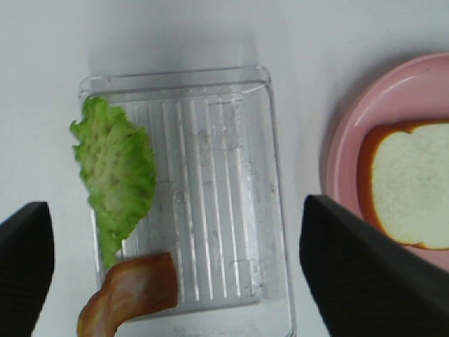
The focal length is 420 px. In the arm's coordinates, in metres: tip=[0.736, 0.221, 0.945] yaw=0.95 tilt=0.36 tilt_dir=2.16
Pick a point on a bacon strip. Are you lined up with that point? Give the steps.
Bacon strip: pixel (140, 286)
Where the gripper would land: (133, 150)
Gap right in the image ≈ 0.007 m
Gap up in the image ≈ -0.104 m
Image right, in the arm's axes = (cos(yaw), sin(yaw)) = (cos(0.95), sin(0.95)) = (0.582, 0.813)
Image up, in the arm's axes = (-sin(yaw), cos(yaw)) = (-0.813, 0.582)
Move = gap right × image right + gap up × image up = 0.007 × (0.582, 0.813) + (-0.104) × (-0.813, 0.582) = (0.089, -0.055) m
Goal = tip + move = (0.736, 0.221) + (0.089, -0.055) = (0.825, 0.166) m
Distance to move = √(0.089² + (-0.055)²) = 0.105 m
Lined up (within 0.02 m)? 0.105 ≥ 0.02, so no
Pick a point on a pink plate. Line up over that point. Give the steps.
Pink plate: pixel (414, 91)
Where the gripper would land: (133, 150)
Gap right in the image ≈ 0.231 m
Gap up in the image ≈ 0.048 m
Image right, in the arm's axes = (cos(yaw), sin(yaw)) = (cos(0.95), sin(0.95)) = (0.582, 0.813)
Image up, in the arm's axes = (-sin(yaw), cos(yaw)) = (-0.813, 0.582)
Move = gap right × image right + gap up × image up = 0.231 × (0.582, 0.813) + 0.048 × (-0.813, 0.582) = (0.095, 0.216) m
Goal = tip + move = (0.736, 0.221) + (0.095, 0.216) = (0.831, 0.437) m
Distance to move = √(0.095² + 0.216²) = 0.236 m
Lined up already (within 0.02 m)? 0.236 ≥ 0.02, so no
